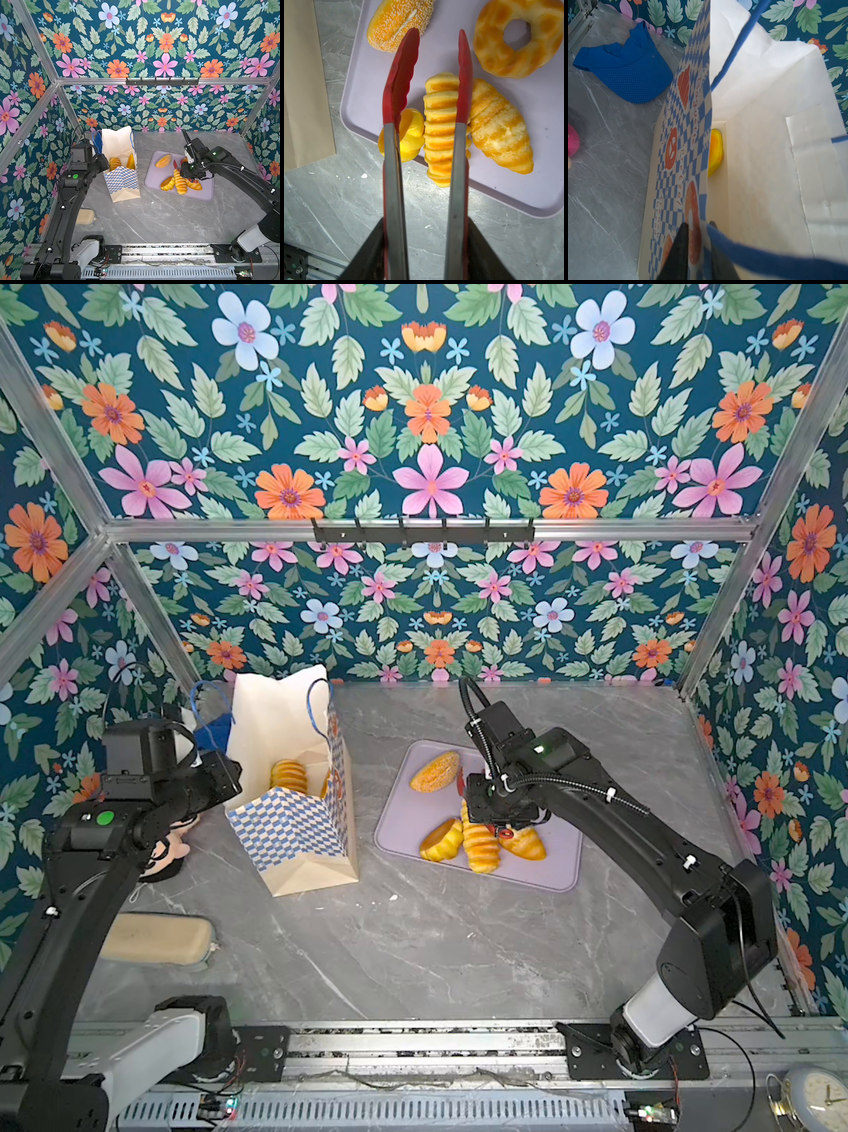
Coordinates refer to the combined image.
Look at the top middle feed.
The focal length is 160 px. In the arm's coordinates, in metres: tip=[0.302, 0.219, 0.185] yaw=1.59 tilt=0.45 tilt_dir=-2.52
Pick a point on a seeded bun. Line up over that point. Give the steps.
Seeded bun: at (398, 21)
Spot straight below the gripper: (422, 224)
Error right in the image ≈ -0.059 m
Error up in the image ≈ 0.169 m
Image right, in the arm's axes = (cos(yaw), sin(yaw)) = (cos(1.59), sin(1.59)) = (-0.019, 1.000)
Image up, in the arm's axes = (-sin(yaw), cos(yaw)) = (-1.000, -0.019)
Move = error right × image right + error up × image up = -0.059 × (-0.019, 1.000) + 0.169 × (-1.000, -0.019) = (-0.168, -0.062) m
New position = tip + move = (0.302, 0.219) + (-0.168, -0.062) = (0.134, 0.157) m
Length of the move = √((-0.168)² + (-0.062)²) = 0.179 m
Lined up before the move (within 0.02 m)? 0.179 ≥ 0.02, so no
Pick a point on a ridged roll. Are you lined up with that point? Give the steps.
Ridged roll: at (440, 126)
Spot straight below the gripper: (422, 224)
Error right in the image ≈ -0.007 m, after correcting for the viewing angle (in raw pixels, the point is right of the landing spot)
Error up in the image ≈ 0.050 m
Image right, in the arm's axes = (cos(yaw), sin(yaw)) = (cos(1.59), sin(1.59)) = (-0.019, 1.000)
Image up, in the arm's axes = (-sin(yaw), cos(yaw)) = (-1.000, -0.019)
Move = error right × image right + error up × image up = -0.007 × (-0.019, 1.000) + 0.050 × (-1.000, -0.019) = (-0.050, -0.008) m
New position = tip + move = (0.302, 0.219) + (-0.050, -0.008) = (0.252, 0.211) m
Length of the move = √((-0.050)² + (-0.008)²) = 0.051 m
Lined up (within 0.02 m)? 0.051 ≥ 0.02, so no
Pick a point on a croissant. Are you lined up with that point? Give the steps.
Croissant: at (500, 131)
Spot straight below the gripper: (422, 224)
Error right in the image ≈ 0.064 m
Error up in the image ≈ 0.045 m
Image right, in the arm's axes = (cos(yaw), sin(yaw)) = (cos(1.59), sin(1.59)) = (-0.019, 1.000)
Image up, in the arm's axes = (-sin(yaw), cos(yaw)) = (-1.000, -0.019)
Move = error right × image right + error up × image up = 0.064 × (-0.019, 1.000) + 0.045 × (-1.000, -0.019) = (-0.046, 0.063) m
New position = tip + move = (0.302, 0.219) + (-0.046, 0.063) = (0.256, 0.282) m
Length of the move = √((-0.046)² + 0.063²) = 0.078 m
Lined up (within 0.02 m)? 0.078 ≥ 0.02, so no
